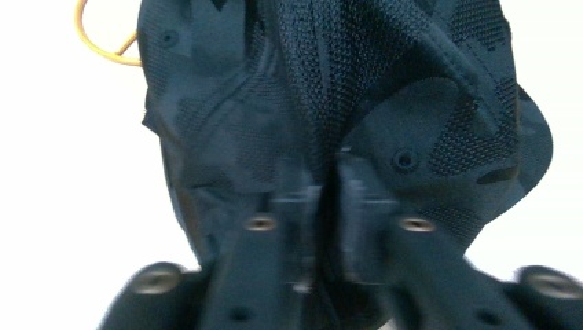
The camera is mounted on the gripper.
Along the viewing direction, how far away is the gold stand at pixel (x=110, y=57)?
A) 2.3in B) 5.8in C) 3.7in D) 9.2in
D
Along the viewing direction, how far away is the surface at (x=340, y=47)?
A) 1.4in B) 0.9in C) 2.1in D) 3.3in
D
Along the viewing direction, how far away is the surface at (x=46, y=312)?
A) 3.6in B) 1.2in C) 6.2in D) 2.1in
C
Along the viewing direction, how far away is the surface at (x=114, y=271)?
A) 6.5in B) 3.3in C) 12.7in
A
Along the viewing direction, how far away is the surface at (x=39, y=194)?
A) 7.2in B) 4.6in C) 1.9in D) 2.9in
A
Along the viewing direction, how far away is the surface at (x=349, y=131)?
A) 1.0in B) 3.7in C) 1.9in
B
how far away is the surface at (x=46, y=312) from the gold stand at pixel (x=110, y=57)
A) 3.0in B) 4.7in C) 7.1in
C
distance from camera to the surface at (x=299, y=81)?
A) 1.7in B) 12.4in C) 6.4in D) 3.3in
D
